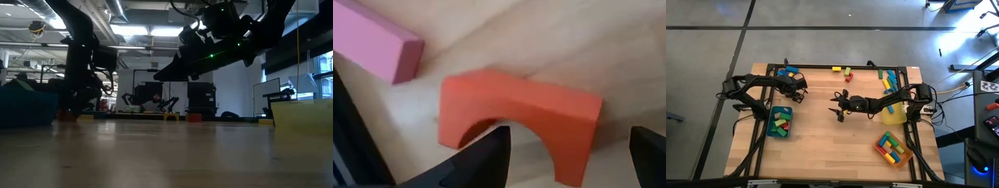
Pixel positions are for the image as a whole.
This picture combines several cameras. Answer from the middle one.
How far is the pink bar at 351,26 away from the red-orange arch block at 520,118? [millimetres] Straight line: 95 millimetres.
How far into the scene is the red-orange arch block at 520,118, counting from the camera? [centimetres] About 10.1 centimetres.
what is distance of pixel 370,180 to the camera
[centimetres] I'd estimate 16.5 centimetres.
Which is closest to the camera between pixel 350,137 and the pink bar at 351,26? The pink bar at 351,26 is in front.
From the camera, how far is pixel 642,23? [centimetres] It's 9.7 centimetres away.
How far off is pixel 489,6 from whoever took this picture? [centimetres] 12.3 centimetres, roughly.
